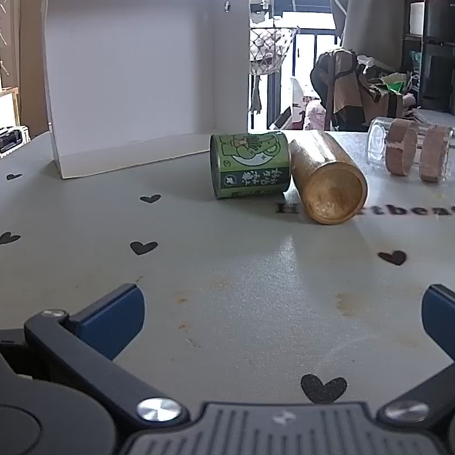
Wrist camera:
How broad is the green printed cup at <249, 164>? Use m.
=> 0.090 metres
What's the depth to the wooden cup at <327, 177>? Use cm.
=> 42.1 centimetres
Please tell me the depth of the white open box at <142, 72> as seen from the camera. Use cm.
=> 65.8 centimetres
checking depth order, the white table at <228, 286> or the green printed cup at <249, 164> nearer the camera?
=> The white table
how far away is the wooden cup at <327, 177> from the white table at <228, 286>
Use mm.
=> 154 millimetres
